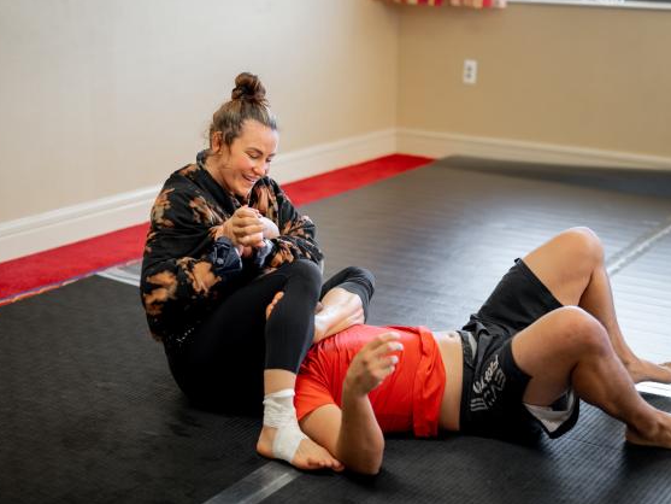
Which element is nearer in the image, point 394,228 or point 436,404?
point 436,404

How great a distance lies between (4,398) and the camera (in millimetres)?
2076

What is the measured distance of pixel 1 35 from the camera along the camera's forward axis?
303 centimetres

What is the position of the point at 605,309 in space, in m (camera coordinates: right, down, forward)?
(0.57, 0.12, 2.03)

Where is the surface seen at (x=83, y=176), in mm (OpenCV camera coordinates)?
(-919, -275, 3431)

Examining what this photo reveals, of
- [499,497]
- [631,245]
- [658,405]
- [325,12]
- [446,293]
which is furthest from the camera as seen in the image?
[325,12]

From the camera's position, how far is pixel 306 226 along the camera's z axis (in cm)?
216

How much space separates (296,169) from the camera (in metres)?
4.46

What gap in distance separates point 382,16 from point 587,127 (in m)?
1.18

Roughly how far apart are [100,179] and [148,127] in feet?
0.97

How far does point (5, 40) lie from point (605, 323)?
2.11 m

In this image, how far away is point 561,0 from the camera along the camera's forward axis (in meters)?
4.46

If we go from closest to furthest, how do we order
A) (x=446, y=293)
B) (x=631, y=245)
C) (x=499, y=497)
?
(x=499, y=497), (x=446, y=293), (x=631, y=245)

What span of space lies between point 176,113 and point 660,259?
1.90 m

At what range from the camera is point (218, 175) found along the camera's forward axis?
1.98 m

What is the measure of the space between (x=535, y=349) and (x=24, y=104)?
2.13 metres

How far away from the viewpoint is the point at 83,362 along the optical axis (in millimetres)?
2272

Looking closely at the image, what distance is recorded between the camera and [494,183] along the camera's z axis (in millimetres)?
4288

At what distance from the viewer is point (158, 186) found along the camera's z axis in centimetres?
374

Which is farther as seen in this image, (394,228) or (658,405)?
(394,228)

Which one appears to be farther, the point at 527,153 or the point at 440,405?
the point at 527,153

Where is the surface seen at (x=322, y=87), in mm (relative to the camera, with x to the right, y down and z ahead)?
(-64, -789, 4549)

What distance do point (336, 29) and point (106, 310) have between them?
238 cm
